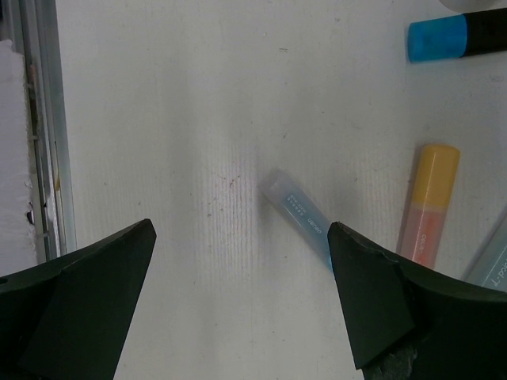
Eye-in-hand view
Sweeping across the image from its right edge, which of the orange highlighter seen at column 439, row 160 or the blue highlighter seen at column 280, row 189 would the gripper draw level with first?
=> the orange highlighter
Someone behind the camera has a finger on the orange highlighter seen at column 439, row 160. Should I tell them to slide it left or right to reach the blue highlighter seen at column 280, row 189?
=> left
